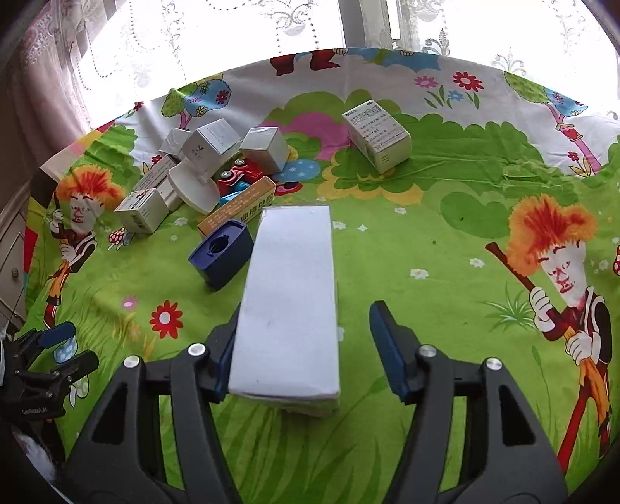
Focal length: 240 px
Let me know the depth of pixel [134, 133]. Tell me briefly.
Looking through the camera, pixel [134, 133] is about 31.0 centimeters away.
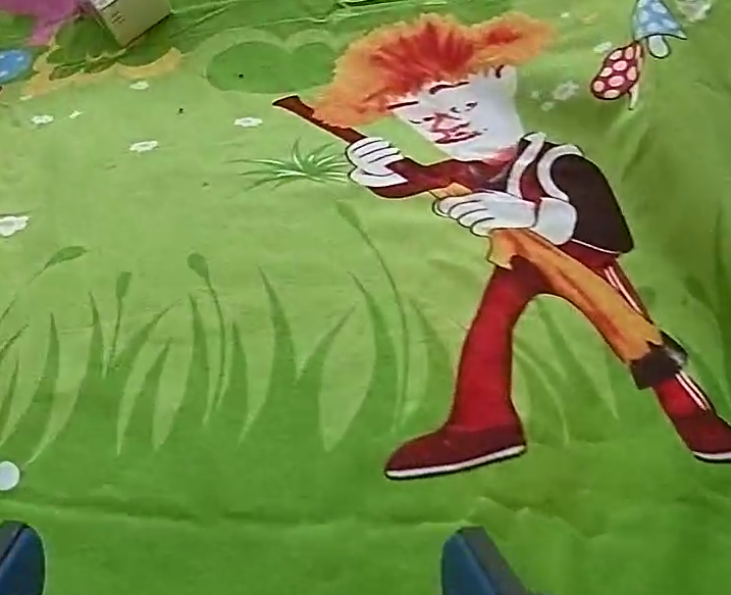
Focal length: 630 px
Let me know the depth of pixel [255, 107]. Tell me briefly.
Looking through the camera, pixel [255, 107] is about 30.1 centimeters away.
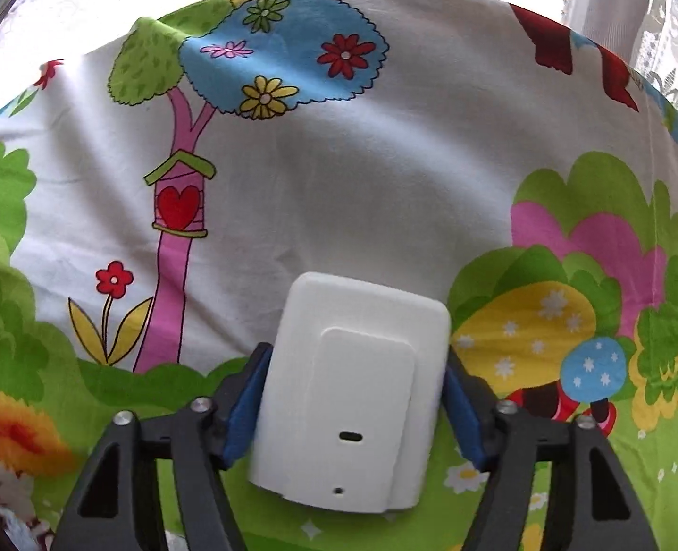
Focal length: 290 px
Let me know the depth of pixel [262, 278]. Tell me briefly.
Looking through the camera, pixel [262, 278] is about 11.4 centimeters away.
